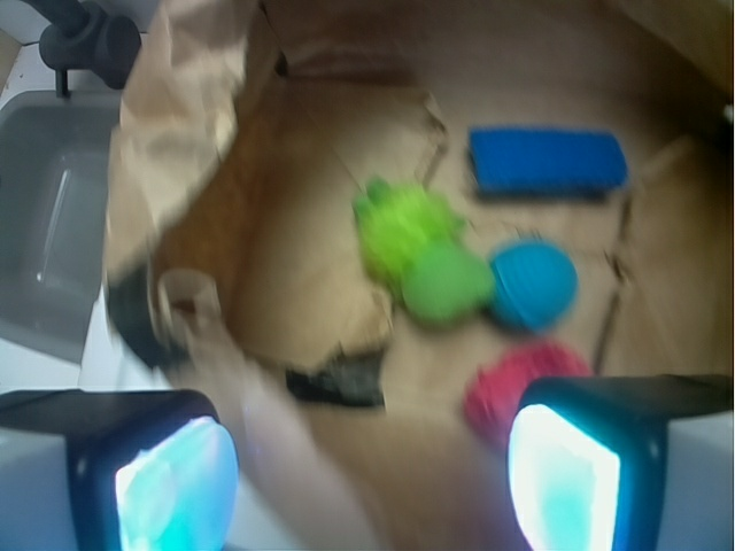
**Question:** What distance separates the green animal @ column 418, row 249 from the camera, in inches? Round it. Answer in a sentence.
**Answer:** Along the camera's viewing axis, the green animal @ column 418, row 249 is 6 inches out.

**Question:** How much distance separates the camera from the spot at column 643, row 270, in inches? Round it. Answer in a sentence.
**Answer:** The distance from the camera to the spot at column 643, row 270 comes out to 7 inches.

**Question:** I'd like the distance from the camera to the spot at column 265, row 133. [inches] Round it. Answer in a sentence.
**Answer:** From where the picture was taken, the spot at column 265, row 133 is about 8 inches away.

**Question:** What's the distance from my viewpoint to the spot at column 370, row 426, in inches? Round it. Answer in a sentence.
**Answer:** The z-distance from the camera to the spot at column 370, row 426 is 7 inches.

